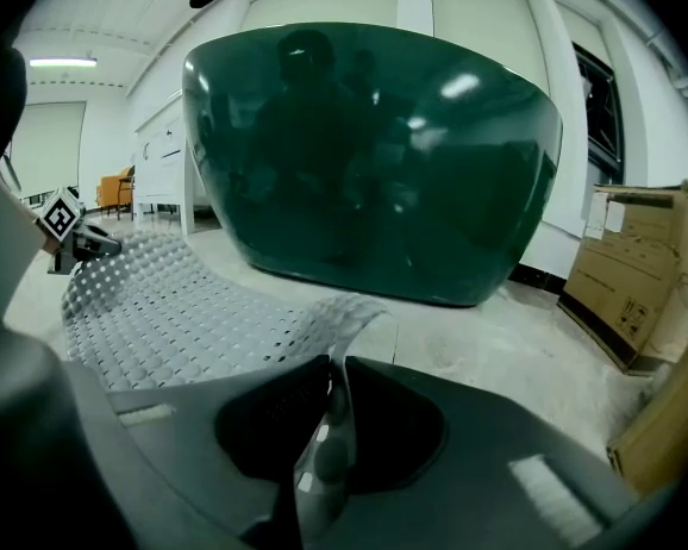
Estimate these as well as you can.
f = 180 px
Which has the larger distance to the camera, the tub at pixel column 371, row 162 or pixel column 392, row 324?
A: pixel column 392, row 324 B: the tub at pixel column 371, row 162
A
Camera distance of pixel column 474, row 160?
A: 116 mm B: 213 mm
B
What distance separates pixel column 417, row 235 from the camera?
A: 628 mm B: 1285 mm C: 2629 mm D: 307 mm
D
